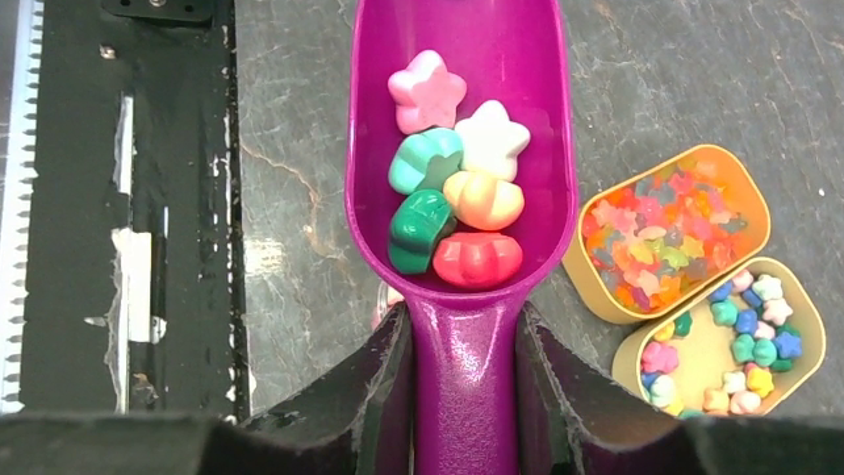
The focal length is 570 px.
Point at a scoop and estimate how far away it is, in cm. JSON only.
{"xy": [485, 21], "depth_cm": 17.2}
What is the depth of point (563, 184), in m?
0.14
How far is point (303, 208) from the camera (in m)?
0.40
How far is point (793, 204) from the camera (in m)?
0.56
